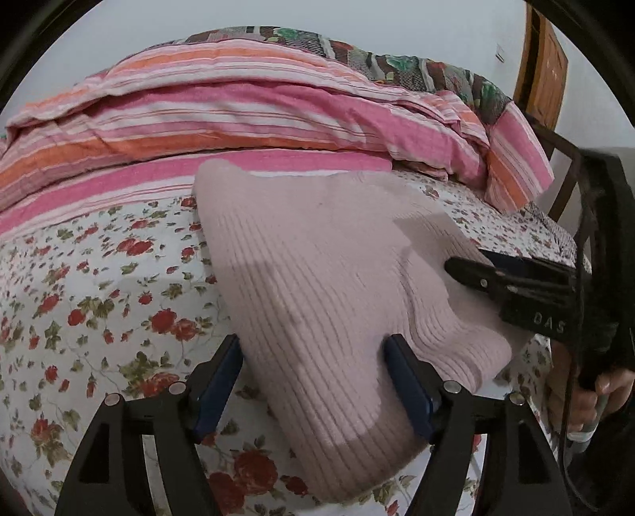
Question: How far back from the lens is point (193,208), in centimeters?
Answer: 23.6 centimeters

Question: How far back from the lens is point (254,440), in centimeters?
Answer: 8.6 centimeters

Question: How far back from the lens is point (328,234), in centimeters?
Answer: 16.0 centimeters

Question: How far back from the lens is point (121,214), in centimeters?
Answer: 20.8 centimeters

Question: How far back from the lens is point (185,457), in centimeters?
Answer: 4.3 centimeters

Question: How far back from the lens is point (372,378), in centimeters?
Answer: 9.3 centimeters

